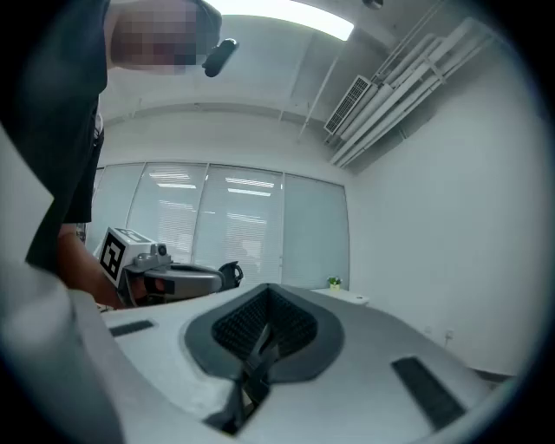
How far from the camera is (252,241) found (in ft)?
5.360

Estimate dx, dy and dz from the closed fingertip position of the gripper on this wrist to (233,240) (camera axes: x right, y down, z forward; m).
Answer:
(-0.531, 0.210, 1.501)

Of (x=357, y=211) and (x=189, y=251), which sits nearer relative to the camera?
(x=189, y=251)

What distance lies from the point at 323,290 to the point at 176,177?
103.05 inches

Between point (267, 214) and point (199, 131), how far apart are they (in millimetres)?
1798

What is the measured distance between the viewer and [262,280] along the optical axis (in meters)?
1.558

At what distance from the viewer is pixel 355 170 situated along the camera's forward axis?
196.9 centimetres

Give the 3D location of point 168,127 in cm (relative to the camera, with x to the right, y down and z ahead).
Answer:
(-189.6, -164.5, 162.2)

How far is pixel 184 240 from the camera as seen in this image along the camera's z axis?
1524mm

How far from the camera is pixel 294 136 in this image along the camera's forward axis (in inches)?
76.66

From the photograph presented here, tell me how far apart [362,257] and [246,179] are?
202.5 centimetres

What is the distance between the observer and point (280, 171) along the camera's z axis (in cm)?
180.8

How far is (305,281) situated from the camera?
64.04 inches

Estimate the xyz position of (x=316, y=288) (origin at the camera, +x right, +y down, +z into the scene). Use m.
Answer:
(0.560, 0.936, 1.627)

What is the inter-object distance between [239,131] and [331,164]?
5.194 feet

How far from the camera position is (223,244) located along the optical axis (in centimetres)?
158.3

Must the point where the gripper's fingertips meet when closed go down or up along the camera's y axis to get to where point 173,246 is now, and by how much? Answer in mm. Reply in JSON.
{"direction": "down", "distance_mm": 309}

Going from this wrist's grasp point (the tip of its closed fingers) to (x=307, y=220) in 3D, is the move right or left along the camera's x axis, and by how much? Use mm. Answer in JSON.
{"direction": "right", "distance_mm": 438}

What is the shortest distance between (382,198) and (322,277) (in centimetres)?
133.3

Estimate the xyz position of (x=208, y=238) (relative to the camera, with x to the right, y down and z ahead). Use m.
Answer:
(-0.870, 0.233, 1.571)

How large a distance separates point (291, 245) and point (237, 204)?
2.968 ft

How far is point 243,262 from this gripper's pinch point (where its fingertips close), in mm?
1599

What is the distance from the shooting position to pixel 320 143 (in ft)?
6.549
